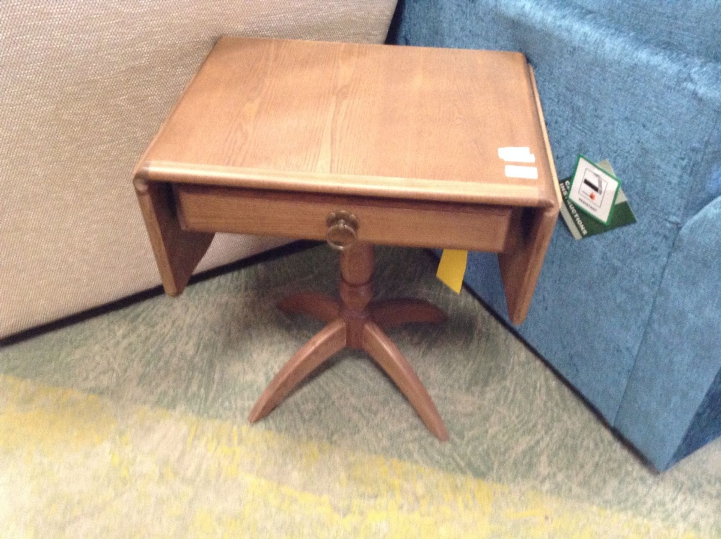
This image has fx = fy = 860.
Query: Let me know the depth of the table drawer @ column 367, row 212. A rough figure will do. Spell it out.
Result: One hundred one centimetres.
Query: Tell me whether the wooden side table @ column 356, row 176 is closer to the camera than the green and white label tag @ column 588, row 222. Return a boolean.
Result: True
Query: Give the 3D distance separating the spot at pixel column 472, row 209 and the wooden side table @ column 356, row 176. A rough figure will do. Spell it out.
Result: Fourteen centimetres.
